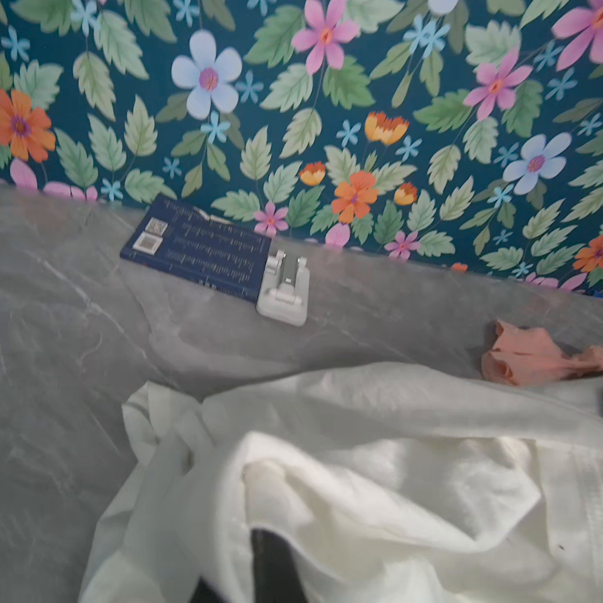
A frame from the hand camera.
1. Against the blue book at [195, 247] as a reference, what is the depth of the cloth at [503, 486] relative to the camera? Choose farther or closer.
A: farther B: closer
B
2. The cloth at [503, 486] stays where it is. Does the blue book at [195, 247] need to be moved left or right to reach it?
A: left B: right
B
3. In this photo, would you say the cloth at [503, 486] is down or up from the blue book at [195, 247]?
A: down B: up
A
